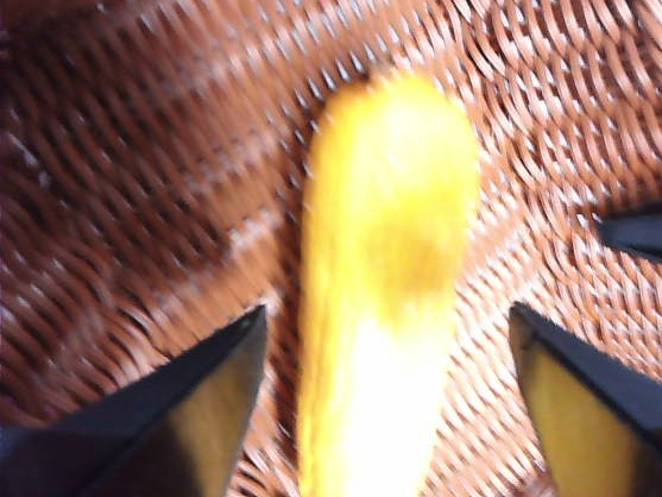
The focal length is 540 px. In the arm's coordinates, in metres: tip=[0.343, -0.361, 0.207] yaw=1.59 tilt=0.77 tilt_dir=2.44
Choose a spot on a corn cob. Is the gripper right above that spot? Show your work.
Corn cob: pixel (380, 284)
Spot straight below the gripper: (300, 321)
Error right in the image ≈ 0.017 m
Error up in the image ≈ 0.012 m
Image right, in the arm's axes = (cos(yaw), sin(yaw)) = (cos(1.59), sin(1.59)) = (-0.019, 1.000)
Image up, in the arm's axes = (-sin(yaw), cos(yaw)) = (-1.000, -0.019)
Move = error right * image right + error up * image up = 0.017 * (-0.019, 1.000) + 0.012 * (-1.000, -0.019) = (-0.012, 0.017) m
New position = tip + move = (0.343, -0.361) + (-0.012, 0.017) = (0.331, -0.344) m
Length of the move = sqrt((-0.012)^2 + 0.017^2) = 0.021 m
Lined up (within 0.02 m)? 0.021 >= 0.02, so no
